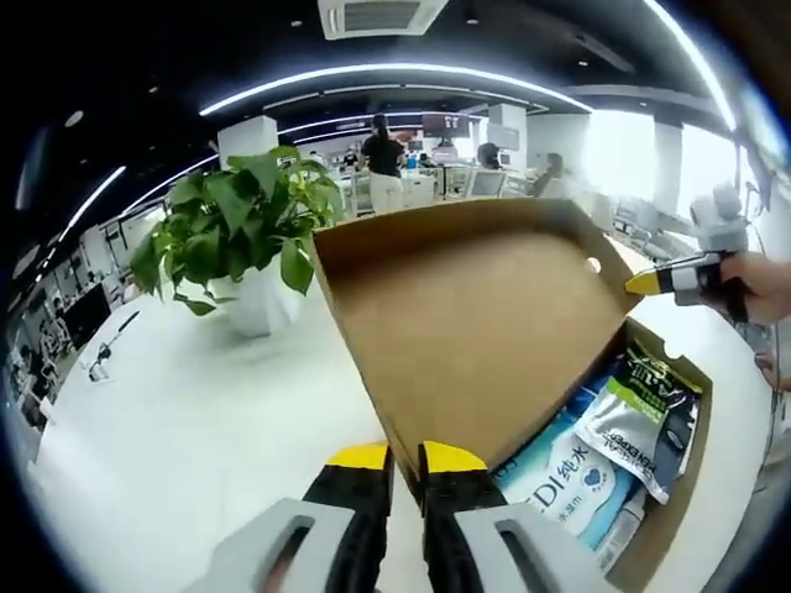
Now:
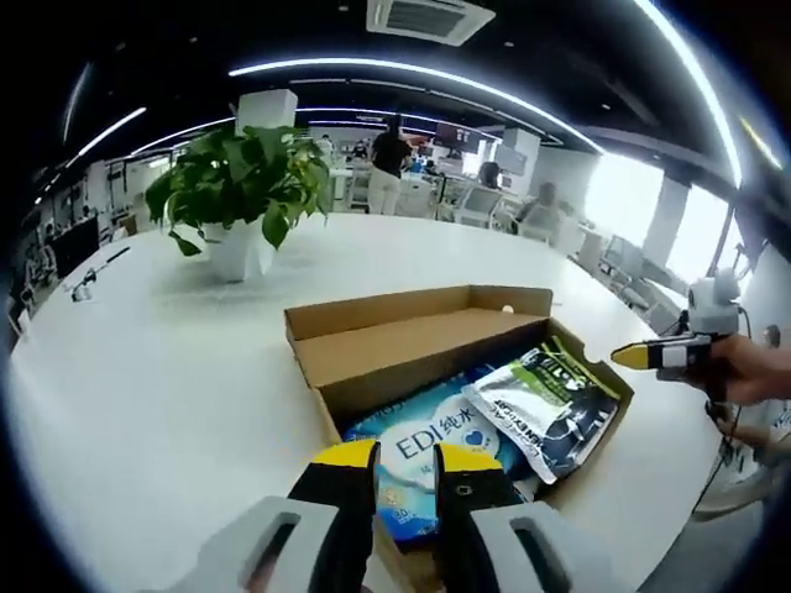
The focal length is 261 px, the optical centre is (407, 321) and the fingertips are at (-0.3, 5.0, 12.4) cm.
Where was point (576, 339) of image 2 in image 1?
[656, 336]
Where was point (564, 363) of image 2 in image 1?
[651, 368]
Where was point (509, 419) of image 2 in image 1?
[622, 448]
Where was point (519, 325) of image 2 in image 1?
[610, 338]
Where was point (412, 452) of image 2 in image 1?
[536, 511]
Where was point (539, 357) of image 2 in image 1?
[630, 368]
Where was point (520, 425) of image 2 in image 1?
[632, 452]
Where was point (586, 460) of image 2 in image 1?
[687, 468]
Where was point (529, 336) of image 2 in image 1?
[617, 346]
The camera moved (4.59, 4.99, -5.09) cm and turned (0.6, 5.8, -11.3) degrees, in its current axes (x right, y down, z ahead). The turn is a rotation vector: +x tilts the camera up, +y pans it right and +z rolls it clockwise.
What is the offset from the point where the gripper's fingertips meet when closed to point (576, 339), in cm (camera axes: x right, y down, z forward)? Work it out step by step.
Same point in image 1: (656, 336)
Lens distortion: too large to triangulate
Depth ≈ 27.0 cm
Right of the camera ≈ 20.7 cm
Down from the camera ≈ 2.2 cm
From the fingertips = (right, down, depth) − fingertips = (20.7, 2.2, 27.0) − (-0.3, 5.0, 12.4) = (21.0, -2.8, 14.6) cm
Would closing now pinch that exact spot? no
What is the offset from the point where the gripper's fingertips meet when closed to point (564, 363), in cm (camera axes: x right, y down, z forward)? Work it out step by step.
Same point in image 1: (651, 368)
Lens distortion: too large to triangulate
Depth ≈ 25.7 cm
Right of the camera ≈ 17.9 cm
Down from the camera ≈ 4.9 cm
From the fingertips = (right, down, depth) − fingertips = (17.9, 4.9, 25.7) − (-0.3, 5.0, 12.4) = (18.2, -0.1, 13.3) cm
Would closing now pinch that exact spot? no
